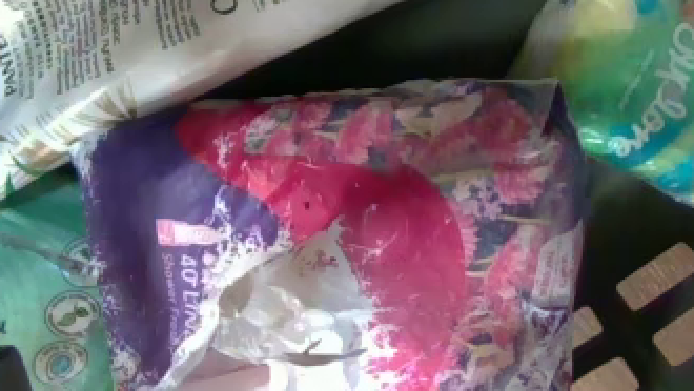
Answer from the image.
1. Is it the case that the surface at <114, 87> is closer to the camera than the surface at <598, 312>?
yes
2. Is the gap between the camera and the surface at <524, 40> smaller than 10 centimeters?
no
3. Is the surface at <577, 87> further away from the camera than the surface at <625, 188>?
no
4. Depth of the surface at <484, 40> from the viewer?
20.5 centimeters or so.
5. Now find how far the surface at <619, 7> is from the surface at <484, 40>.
That's roughly 4.1 centimeters.
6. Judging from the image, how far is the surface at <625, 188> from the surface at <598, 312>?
Roughly 4.2 centimeters in a straight line.
